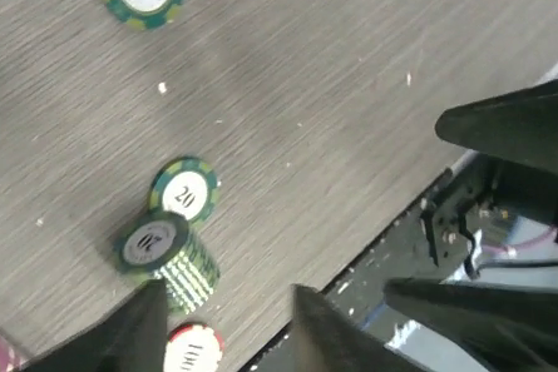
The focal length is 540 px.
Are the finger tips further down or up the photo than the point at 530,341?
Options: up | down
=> up
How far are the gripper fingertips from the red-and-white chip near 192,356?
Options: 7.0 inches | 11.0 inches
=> 7.0 inches
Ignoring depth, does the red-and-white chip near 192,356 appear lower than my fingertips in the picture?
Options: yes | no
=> yes
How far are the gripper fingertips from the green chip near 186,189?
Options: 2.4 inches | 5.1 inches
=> 5.1 inches
